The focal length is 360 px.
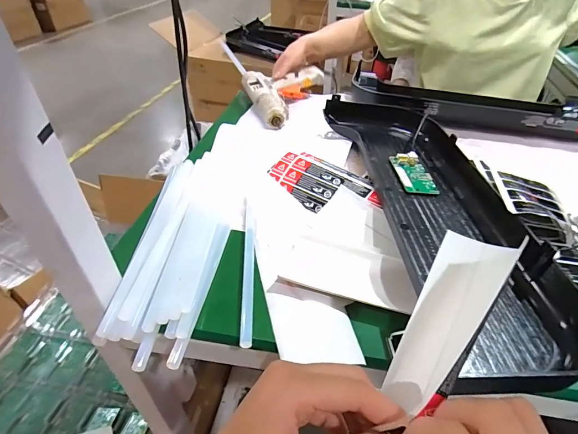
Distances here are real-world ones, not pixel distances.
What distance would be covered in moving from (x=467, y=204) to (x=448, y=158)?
101mm

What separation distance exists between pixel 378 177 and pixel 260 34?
2018mm

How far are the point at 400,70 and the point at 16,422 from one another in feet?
7.11

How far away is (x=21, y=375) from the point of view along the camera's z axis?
825 millimetres

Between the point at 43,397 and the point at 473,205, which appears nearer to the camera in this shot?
the point at 473,205

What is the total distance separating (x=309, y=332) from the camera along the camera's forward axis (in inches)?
13.86

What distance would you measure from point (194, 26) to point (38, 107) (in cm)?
214.3

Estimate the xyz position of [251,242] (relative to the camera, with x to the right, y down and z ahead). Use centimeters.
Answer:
(-4.4, 3.1, 44.4)

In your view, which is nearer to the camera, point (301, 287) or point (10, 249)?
point (301, 287)

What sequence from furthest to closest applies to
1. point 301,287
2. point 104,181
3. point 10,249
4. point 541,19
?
point 10,249 → point 104,181 → point 541,19 → point 301,287

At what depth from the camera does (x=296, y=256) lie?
1.393 feet

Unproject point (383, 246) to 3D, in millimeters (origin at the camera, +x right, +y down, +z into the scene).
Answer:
(113, 35, 427)

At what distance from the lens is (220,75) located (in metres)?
2.02

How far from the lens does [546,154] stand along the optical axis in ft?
1.92

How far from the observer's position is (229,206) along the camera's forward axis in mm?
494

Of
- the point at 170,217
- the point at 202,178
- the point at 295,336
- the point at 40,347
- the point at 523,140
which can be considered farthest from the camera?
the point at 40,347

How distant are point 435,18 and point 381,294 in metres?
0.72

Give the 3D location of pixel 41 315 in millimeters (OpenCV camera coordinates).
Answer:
(-621, 248, 952)

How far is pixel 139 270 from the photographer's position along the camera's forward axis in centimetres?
38.8

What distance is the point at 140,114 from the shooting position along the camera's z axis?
247.2 cm

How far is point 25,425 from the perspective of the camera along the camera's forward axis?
754 mm

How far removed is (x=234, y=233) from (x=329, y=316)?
6.61 inches

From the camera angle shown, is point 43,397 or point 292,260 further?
point 43,397
